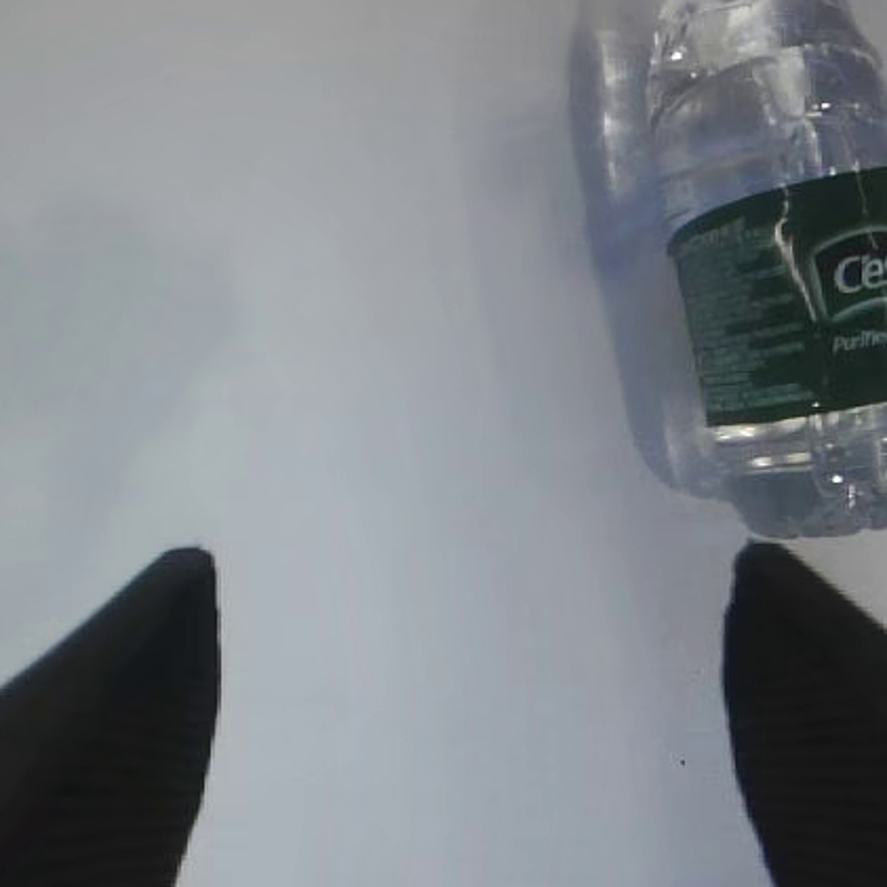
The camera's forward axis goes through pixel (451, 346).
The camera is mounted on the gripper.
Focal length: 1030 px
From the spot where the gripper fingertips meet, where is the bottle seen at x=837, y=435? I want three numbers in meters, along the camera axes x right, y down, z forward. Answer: [0.087, -0.011, 0.120]
